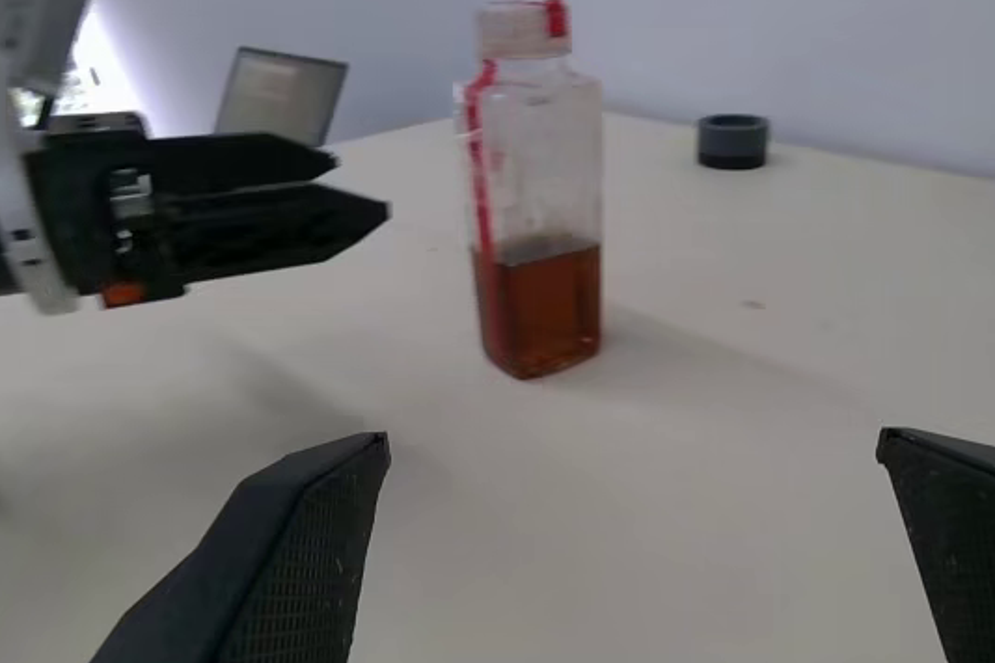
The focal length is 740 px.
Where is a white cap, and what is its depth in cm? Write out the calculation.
Pixel: (520, 30)
Edges: (480, 33), (567, 27)
Apparent span = √((567 − 480)² + (33 − 27)²) = 87 px
Actual span ≈ 3.4 cm
Distance = focal length × actual span / apparent span = 740 × 3.4 / 87 = 28.9 cm
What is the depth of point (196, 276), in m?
0.251
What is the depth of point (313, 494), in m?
0.076
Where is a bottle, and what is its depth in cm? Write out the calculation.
Pixel: (528, 116)
Edges: (529, 2), (529, 377)
Apparent span = 377 − 2 = 375 px
Actual span ≈ 15.7 cm
Distance = focal length × actual span / apparent span = 740 × 15.7 / 375 = 31.0 cm
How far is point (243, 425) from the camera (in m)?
0.324
